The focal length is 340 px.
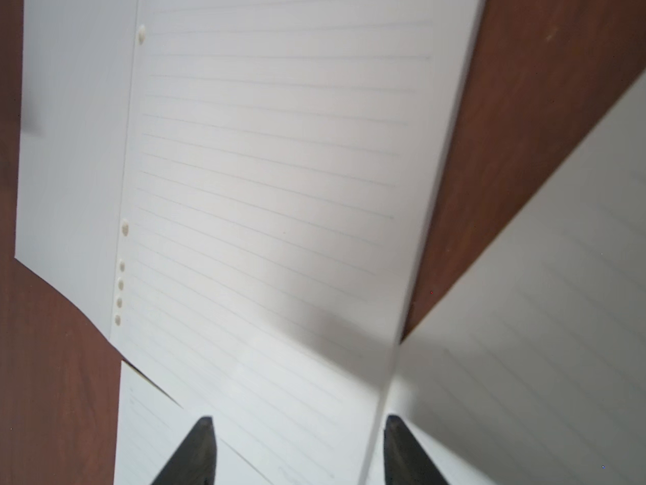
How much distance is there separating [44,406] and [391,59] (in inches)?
12.47

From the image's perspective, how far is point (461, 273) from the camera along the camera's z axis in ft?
0.304

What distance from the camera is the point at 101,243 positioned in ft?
0.612

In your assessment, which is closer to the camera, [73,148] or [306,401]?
[306,401]

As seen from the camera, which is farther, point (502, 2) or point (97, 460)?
point (97, 460)

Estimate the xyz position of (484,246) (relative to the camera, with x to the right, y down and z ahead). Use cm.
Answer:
(4.1, 0.1, 9.0)

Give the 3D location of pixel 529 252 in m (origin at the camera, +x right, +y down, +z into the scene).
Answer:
(0.049, 0.002, 0.085)

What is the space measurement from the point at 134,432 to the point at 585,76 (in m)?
0.231

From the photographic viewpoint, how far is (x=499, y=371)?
0.293 feet

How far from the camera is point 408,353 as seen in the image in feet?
0.332

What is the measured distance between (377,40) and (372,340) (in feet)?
0.270

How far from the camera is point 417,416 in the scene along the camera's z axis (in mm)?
101

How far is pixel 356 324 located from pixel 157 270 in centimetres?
10.4

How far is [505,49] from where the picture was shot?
8.5 cm

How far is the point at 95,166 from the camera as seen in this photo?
0.608 ft

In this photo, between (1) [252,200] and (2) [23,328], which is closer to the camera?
(1) [252,200]

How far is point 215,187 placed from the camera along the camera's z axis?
137 millimetres
